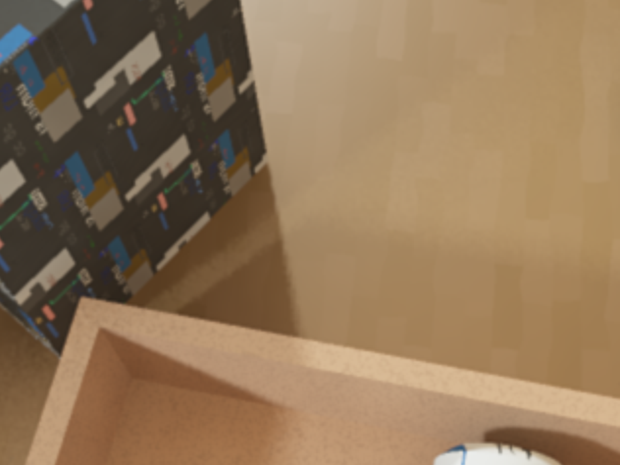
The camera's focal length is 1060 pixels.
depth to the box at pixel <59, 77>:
41 cm
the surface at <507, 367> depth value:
54 cm
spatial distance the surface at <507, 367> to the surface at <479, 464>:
10 cm
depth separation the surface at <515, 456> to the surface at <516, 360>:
9 cm
